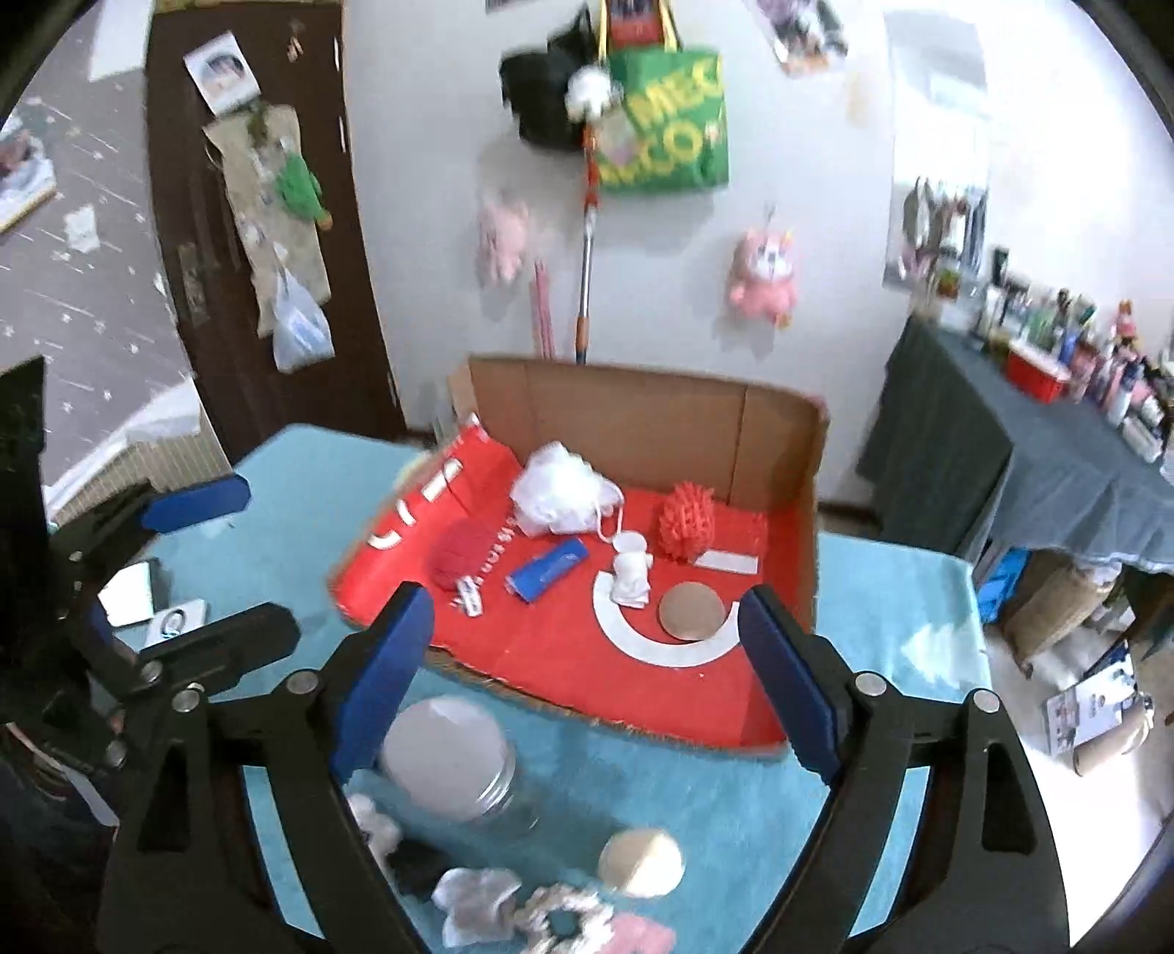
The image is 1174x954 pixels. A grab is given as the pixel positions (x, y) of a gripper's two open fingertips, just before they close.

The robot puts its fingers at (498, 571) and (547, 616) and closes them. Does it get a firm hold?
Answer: Yes

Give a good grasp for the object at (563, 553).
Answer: [[523, 561], [563, 597]]

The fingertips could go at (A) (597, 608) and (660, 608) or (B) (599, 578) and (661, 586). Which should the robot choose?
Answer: B

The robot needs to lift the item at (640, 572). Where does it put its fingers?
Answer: [[600, 582], [660, 584]]

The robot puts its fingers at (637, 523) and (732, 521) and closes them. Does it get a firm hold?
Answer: Yes

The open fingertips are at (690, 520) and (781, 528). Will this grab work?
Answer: No

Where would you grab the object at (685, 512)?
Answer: [[648, 520], [721, 523]]

